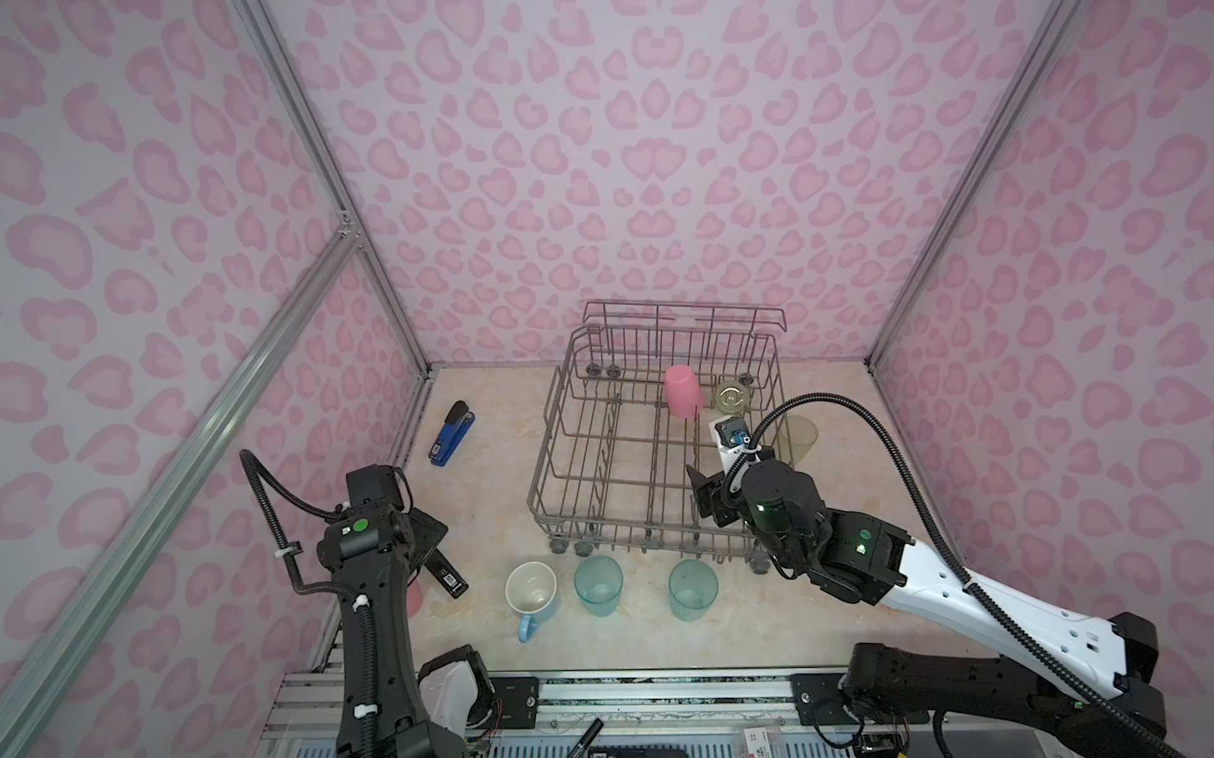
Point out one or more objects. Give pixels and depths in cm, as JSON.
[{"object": "black stapler", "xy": [450, 579], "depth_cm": 84.3}, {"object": "white blue ceramic mug", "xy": [530, 589], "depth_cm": 85.0}, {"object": "olive translucent cup", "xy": [802, 430], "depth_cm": 98.4}]
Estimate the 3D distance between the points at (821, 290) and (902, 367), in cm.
28.5
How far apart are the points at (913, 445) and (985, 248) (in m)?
0.451
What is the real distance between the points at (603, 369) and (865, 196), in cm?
67.0
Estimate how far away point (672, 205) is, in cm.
95.6
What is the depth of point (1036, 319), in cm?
79.6
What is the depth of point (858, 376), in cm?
121.8
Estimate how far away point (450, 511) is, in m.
0.974
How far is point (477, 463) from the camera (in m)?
1.042
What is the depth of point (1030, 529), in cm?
81.3
